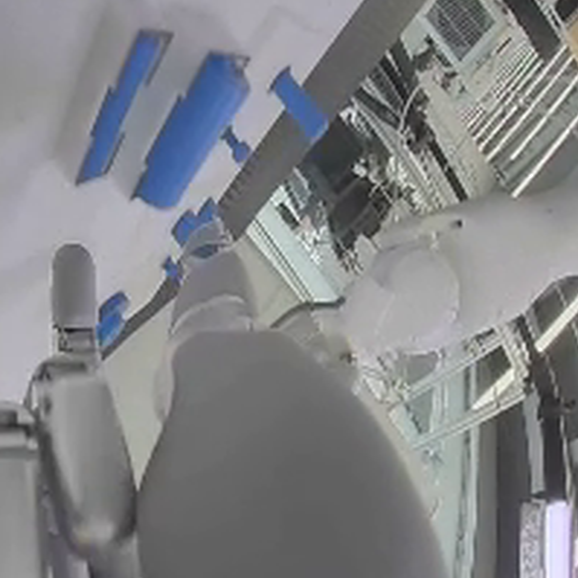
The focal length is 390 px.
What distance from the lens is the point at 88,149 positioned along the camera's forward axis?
0.134m

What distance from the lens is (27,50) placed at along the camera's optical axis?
0.276ft

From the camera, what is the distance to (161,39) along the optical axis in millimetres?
116

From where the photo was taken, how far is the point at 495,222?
404 mm

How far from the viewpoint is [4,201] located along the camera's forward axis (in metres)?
0.113

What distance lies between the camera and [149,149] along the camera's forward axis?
16.1 cm

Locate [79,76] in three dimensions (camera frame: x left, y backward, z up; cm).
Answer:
(6.3, -11.0, 5.8)

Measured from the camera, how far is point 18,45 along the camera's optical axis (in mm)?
80

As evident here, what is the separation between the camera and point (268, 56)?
23.7cm

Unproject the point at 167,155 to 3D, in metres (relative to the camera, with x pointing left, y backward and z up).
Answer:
(0.049, -0.157, 0.046)

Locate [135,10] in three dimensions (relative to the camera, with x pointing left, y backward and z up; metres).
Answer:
(0.044, -0.112, 0.075)

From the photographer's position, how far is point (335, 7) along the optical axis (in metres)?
0.281
